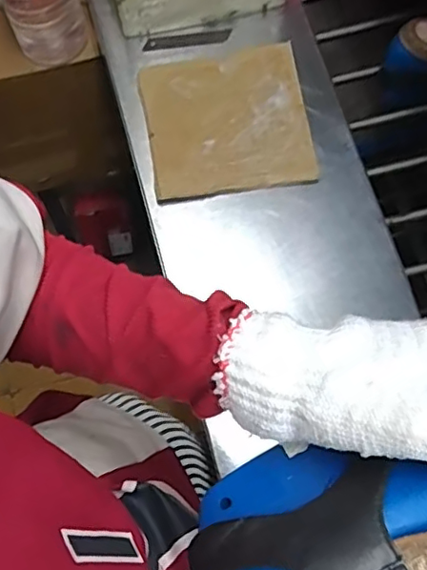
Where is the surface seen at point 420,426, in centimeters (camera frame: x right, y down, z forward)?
(7.6, 5.3, 21.9)

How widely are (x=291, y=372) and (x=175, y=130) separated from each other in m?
0.49

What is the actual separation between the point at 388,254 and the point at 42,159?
2.102 ft

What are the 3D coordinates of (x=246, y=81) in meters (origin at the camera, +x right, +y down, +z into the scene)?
(0.035, -0.223, 0.708)

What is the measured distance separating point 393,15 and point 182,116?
0.33 m

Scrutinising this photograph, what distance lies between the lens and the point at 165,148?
680 mm

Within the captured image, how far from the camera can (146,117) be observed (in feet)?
2.27

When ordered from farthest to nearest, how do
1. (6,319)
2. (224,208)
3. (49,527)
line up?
1. (224,208)
2. (6,319)
3. (49,527)

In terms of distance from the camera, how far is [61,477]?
23.1 centimetres

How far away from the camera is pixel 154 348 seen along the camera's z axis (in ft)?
0.94

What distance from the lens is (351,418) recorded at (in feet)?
0.76

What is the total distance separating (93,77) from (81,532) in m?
0.78

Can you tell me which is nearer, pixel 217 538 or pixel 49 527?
pixel 49 527

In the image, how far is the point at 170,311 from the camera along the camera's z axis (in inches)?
11.20

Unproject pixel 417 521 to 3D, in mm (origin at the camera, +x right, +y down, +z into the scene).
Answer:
(79, 92, 225)

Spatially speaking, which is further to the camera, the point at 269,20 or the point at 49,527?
the point at 269,20

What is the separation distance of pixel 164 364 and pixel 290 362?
66mm

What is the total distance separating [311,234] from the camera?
64.6cm

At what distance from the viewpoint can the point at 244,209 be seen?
66.0 cm

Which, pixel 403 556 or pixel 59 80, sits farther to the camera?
pixel 59 80

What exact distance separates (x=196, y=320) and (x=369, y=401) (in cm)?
8.7

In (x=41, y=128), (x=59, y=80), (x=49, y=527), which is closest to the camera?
(x=49, y=527)

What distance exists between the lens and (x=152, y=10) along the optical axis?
2.366 ft
